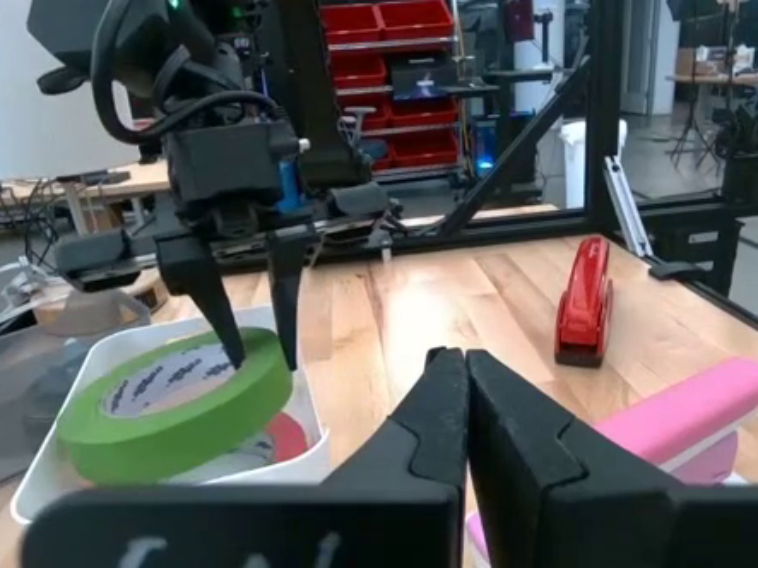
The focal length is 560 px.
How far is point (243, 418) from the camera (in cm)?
27.0
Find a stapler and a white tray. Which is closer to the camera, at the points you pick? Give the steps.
Stapler: pixel (589, 293), depth ≈ 48.2 cm
White tray: pixel (48, 481), depth ≈ 25.9 cm
Depths: 25.9 < 48.2
Closer to the camera: white tray
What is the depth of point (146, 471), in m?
0.249
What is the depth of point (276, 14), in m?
0.578
